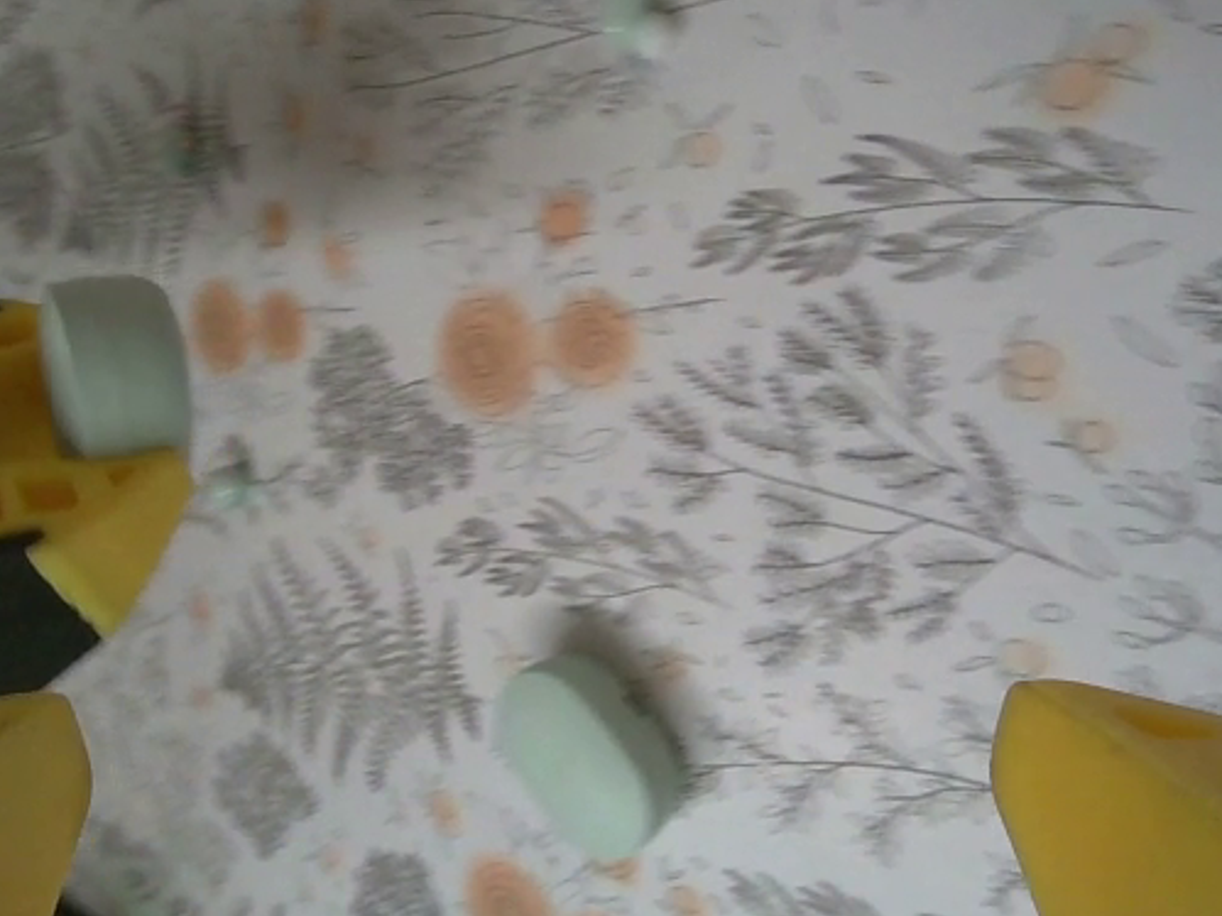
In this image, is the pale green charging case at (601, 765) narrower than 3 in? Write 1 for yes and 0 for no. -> 1
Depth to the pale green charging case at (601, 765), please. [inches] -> 10.6 in.
